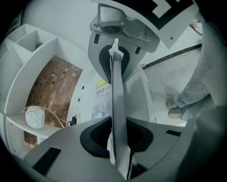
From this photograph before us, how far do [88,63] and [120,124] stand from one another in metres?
0.677

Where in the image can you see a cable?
[45,108]

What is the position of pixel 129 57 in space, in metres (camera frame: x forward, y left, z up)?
(0.076, -0.024, 0.052)

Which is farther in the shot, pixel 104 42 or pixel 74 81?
pixel 74 81

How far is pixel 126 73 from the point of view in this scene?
0.333ft

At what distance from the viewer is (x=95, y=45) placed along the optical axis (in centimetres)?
6.5

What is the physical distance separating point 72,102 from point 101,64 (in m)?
0.541

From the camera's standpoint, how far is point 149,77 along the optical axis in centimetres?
84.2

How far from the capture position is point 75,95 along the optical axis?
1.558 feet

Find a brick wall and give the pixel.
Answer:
(56, 88)

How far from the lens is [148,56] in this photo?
0.782 metres

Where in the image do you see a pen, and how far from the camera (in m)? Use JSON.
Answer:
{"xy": [81, 92], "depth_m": 0.512}

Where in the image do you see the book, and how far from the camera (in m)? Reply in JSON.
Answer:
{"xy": [119, 117], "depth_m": 0.081}

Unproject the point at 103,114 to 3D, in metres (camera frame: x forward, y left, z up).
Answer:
(0.133, 0.027, -0.062)

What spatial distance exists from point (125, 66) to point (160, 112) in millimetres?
825

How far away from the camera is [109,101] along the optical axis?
0.138 metres

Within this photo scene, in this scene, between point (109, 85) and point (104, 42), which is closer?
point (104, 42)

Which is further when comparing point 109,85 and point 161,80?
point 161,80

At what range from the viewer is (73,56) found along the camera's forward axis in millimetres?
451

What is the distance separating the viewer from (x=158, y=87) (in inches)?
26.91

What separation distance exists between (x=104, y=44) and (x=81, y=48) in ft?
1.810
